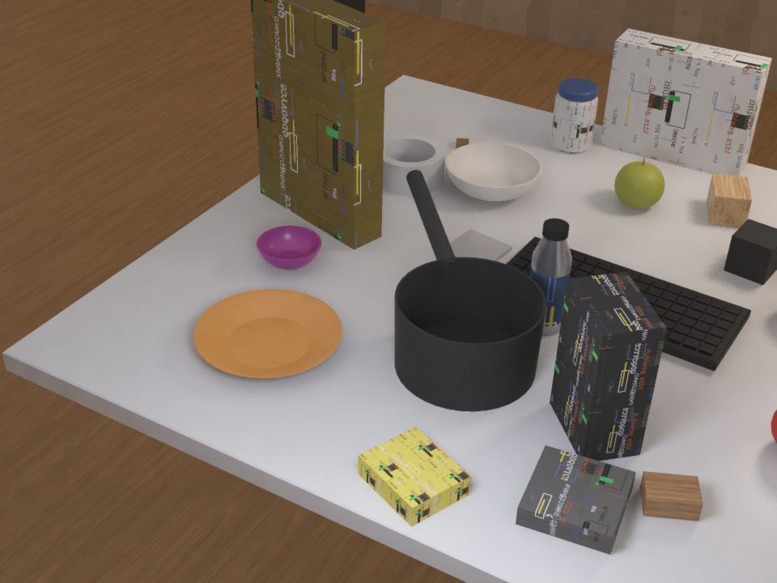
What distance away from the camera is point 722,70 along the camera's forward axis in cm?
156.5

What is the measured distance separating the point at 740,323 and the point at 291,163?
0.627 metres

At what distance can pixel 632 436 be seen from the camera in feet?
3.668

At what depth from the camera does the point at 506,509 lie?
1070 millimetres

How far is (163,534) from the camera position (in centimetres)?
219.6

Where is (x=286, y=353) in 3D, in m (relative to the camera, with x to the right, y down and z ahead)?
(-0.119, 0.073, 1.261)

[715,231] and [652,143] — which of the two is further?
[652,143]

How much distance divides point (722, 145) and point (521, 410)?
2.163 ft

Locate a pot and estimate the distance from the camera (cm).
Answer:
[468, 317], 131.5 cm

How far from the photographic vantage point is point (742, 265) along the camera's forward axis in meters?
1.412

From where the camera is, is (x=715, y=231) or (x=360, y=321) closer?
(x=360, y=321)

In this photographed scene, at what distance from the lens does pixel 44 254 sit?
303.8 centimetres

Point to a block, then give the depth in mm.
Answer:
(728,201), 1502 mm

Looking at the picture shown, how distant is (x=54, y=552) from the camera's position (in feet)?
7.059

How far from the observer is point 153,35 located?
4388 mm

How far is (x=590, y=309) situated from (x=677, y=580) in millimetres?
267

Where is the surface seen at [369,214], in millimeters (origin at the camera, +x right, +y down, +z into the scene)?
(-26, -103, 1445)

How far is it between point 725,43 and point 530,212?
2.865 meters
